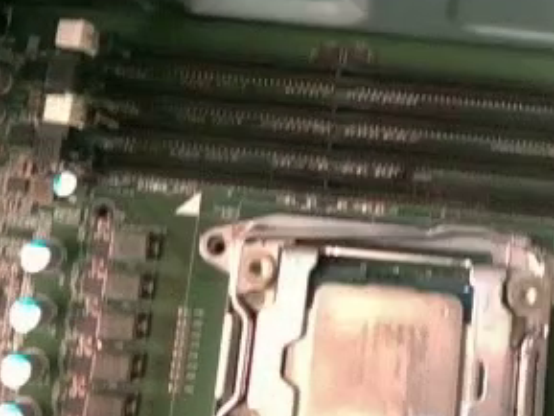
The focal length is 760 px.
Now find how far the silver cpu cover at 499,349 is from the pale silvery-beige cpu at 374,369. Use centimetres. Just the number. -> 3.2
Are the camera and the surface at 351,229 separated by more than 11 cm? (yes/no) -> yes
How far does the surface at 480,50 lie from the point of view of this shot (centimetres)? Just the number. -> 20.4
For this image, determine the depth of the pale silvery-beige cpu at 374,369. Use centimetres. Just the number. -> 19.2
